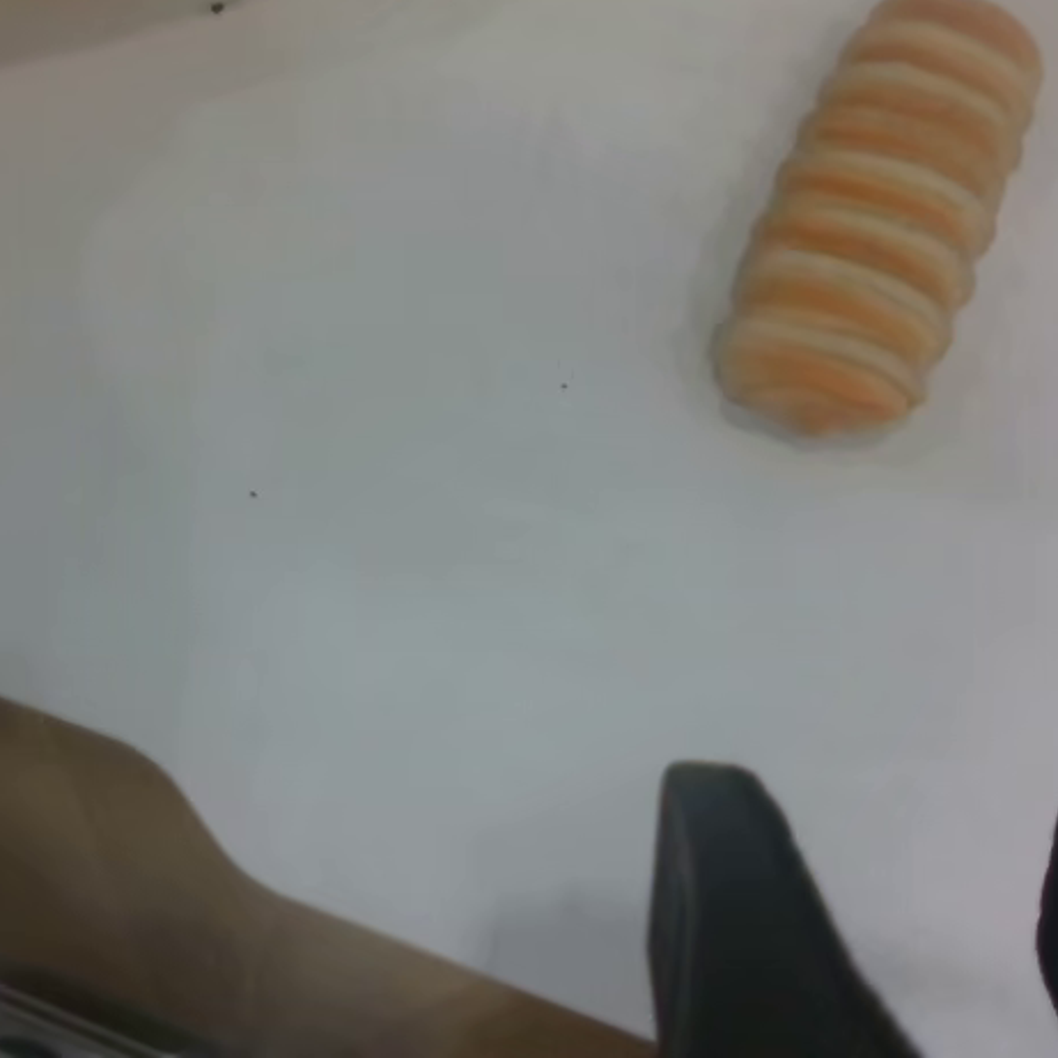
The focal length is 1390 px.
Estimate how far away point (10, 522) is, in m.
0.433
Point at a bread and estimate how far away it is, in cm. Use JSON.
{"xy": [870, 212], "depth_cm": 40.0}
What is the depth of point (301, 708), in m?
0.414
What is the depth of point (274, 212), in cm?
45.2
